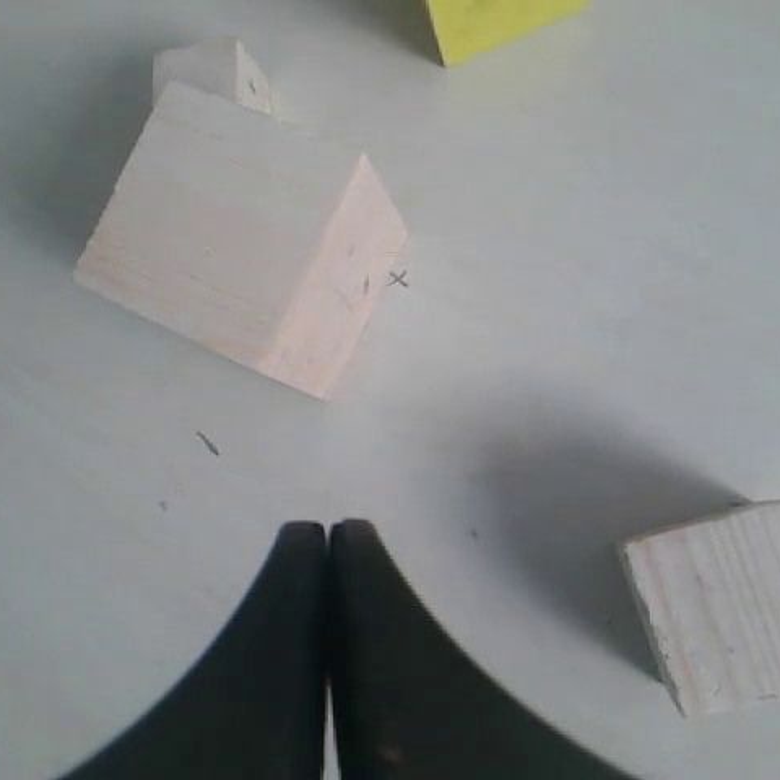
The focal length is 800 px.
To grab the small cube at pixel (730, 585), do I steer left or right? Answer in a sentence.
The side of the gripper that the small cube at pixel (730, 585) is on is the right.

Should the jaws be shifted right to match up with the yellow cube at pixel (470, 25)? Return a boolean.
True

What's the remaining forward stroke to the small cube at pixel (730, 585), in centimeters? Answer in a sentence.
Counting only the direction the gripper points, the small cube at pixel (730, 585) is ahead of the jaw tips by 9.2 centimeters.

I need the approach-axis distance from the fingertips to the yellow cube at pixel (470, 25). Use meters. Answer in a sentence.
In the gripper's forward direction, the gap from the tips to the yellow cube at pixel (470, 25) measures 0.237 meters.

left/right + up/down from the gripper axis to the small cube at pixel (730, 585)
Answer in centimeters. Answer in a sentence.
The in-plane displacement from the gripper axis to the small cube at pixel (730, 585) amounts to 11.7 centimeters to the right and 6.8 centimeters down.

